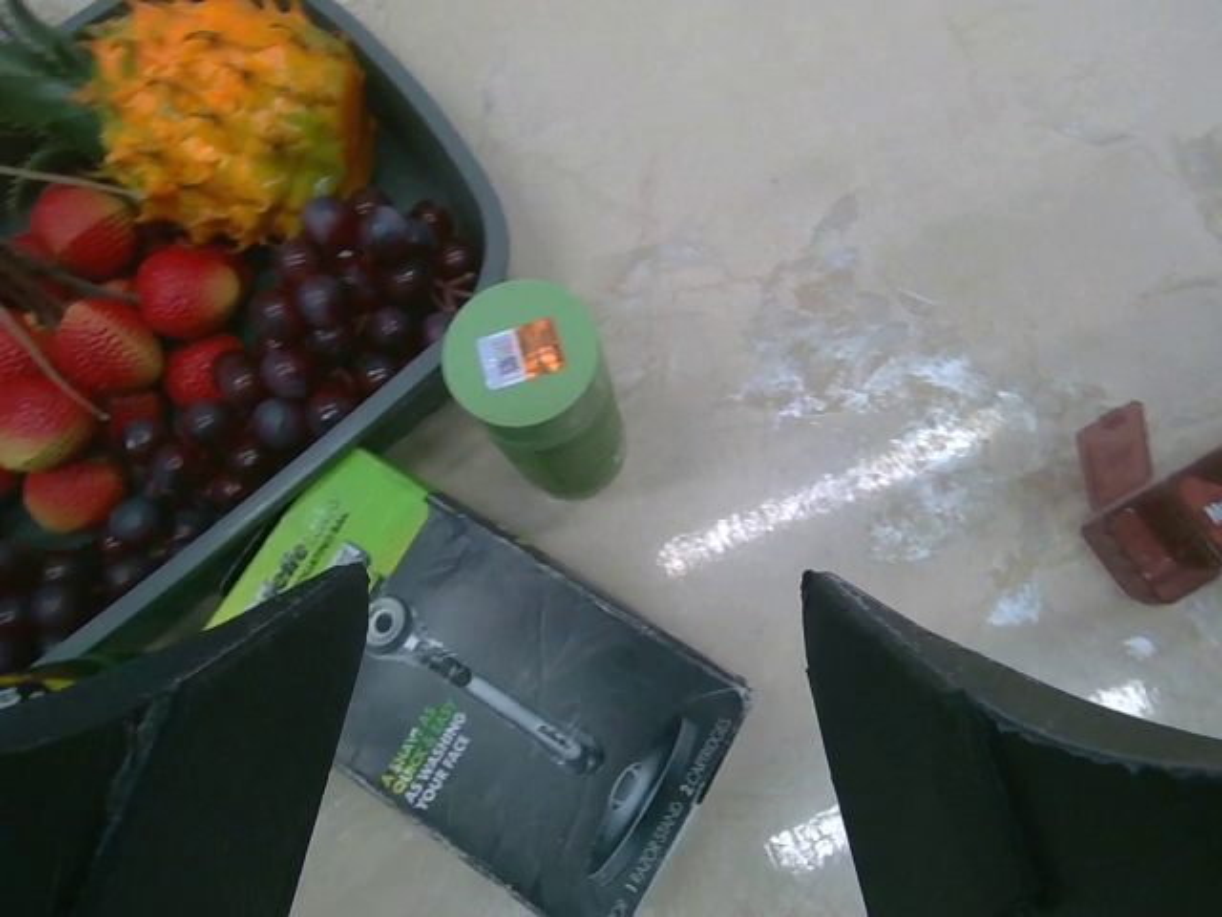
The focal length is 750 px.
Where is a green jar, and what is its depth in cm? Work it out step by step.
Pixel: (524, 367)
Endpoints: (468, 411), (608, 370)
Apparent span = sqrt((608 - 468)^2 + (411 - 370)^2) = 146 px
Actual span ≈ 4.4 cm
Distance from the camera = focal length * actual span / apparent span = 750 * 4.4 / 146 = 22.6 cm
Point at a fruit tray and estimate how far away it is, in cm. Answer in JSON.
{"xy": [422, 161], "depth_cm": 34.6}
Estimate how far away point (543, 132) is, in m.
0.375
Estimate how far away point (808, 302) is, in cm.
33.9
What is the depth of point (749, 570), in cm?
31.1
